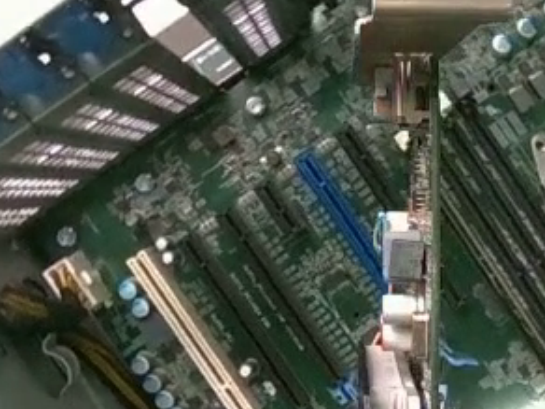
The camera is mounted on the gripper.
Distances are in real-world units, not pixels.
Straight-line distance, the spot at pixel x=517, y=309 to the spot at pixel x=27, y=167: 20.2 cm.
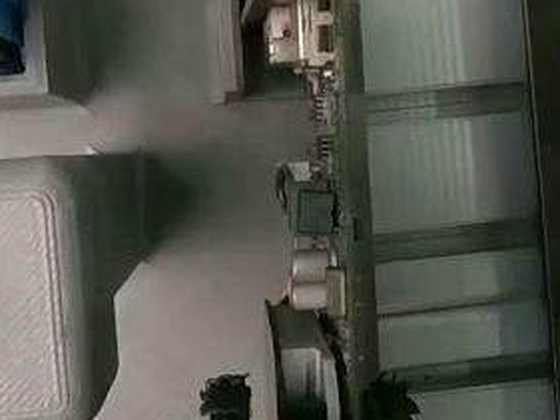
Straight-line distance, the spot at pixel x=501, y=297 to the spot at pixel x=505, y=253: 1.3 cm.
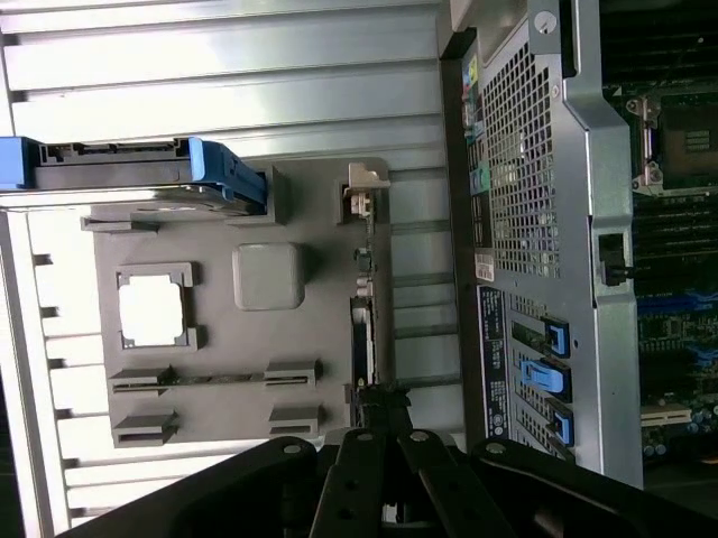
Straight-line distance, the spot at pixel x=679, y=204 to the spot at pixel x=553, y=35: 21.4 cm.
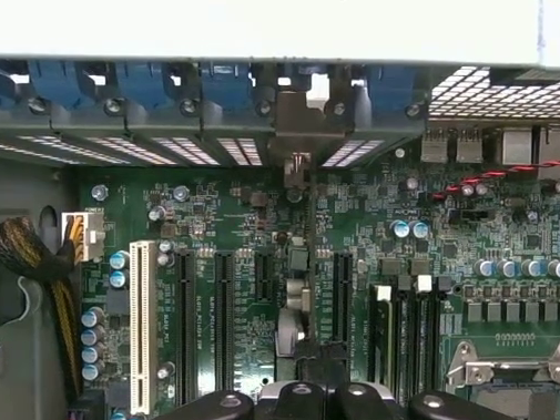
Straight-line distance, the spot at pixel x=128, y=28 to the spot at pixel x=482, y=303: 21.5 cm.
